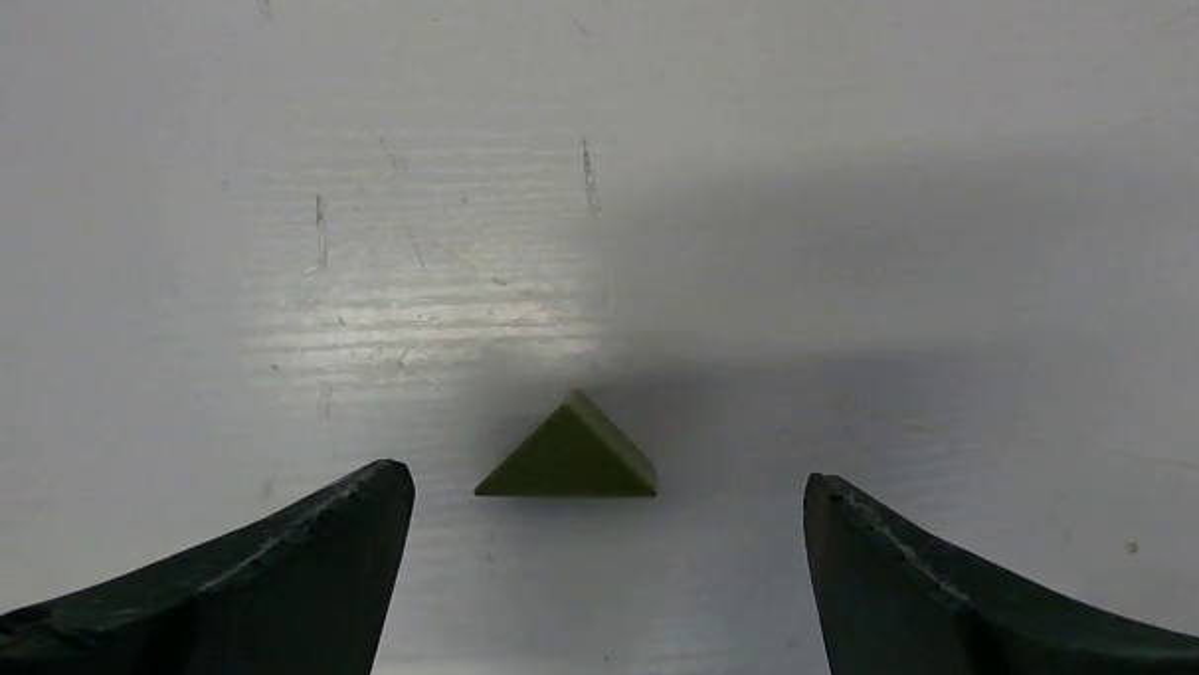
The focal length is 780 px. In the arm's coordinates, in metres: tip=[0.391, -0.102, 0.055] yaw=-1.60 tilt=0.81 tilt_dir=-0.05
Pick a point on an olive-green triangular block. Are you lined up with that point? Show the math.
Olive-green triangular block: pixel (578, 454)
Going straight down, the gripper lands at: (602, 478)
Gap right in the image ≈ -0.005 m
Gap up in the image ≈ 0.006 m
Image right, in the arm's axes = (cos(yaw), sin(yaw)) = (cos(-1.60), sin(-1.60)) = (-0.029, -1.000)
Image up, in the arm's axes = (-sin(yaw), cos(yaw)) = (1.000, -0.029)
Move = gap right * image right + gap up * image up = -0.005 * (-0.029, -1.000) + 0.006 * (1.000, -0.029) = (0.006, 0.005) m
New position = tip + move = (0.391, -0.102) + (0.006, 0.005) = (0.397, -0.097) m
Distance to move = sqrt(0.006^2 + 0.005^2) = 0.008 m
Lined up (within 0.02 m)? 0.008 < 0.02, so yes
